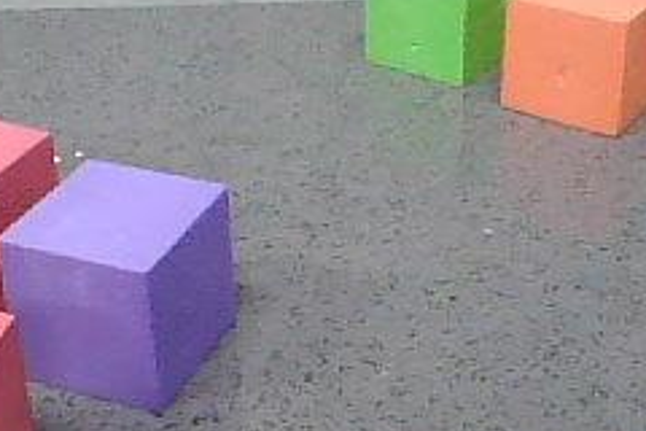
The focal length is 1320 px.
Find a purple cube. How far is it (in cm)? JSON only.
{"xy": [117, 268], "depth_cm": 43.8}
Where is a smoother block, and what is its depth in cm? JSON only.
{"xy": [590, 28], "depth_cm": 61.2}
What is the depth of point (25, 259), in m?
0.45
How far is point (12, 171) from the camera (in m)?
0.50
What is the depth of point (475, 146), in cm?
62.8
